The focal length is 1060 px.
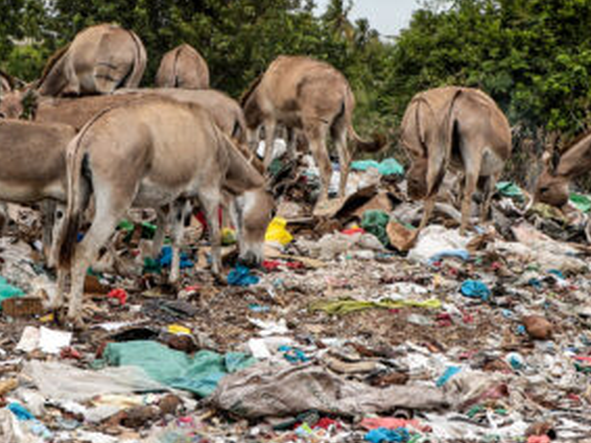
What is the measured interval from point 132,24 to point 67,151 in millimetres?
12053

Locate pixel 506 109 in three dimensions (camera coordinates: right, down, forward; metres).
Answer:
(4.03, -2.18, 21.15)

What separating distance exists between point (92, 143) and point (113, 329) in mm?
1562

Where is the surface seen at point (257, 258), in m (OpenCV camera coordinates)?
(-0.39, 0.36, 10.56)

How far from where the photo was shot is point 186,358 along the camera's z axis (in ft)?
25.4

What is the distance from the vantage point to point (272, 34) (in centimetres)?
2144

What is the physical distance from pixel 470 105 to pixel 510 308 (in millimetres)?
3484

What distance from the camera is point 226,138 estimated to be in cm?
1014

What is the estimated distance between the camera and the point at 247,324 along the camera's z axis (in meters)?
9.04

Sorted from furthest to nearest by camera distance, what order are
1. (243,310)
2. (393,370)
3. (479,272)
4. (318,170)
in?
(318,170), (479,272), (243,310), (393,370)

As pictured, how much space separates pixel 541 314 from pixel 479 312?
0.63 m

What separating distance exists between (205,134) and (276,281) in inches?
68.2

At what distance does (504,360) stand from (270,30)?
13657mm

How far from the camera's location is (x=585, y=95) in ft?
66.5

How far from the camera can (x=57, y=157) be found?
370 inches

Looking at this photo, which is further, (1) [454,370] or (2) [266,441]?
(1) [454,370]

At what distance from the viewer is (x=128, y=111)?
8965mm

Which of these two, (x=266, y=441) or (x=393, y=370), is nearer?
(x=266, y=441)

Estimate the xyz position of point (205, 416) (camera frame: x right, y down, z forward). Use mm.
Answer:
(-588, 1263, 6829)

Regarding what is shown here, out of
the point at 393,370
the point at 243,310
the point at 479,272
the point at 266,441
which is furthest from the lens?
the point at 479,272

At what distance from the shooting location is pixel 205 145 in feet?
31.7

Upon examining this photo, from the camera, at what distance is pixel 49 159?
9356mm

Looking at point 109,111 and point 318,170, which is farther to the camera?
point 318,170
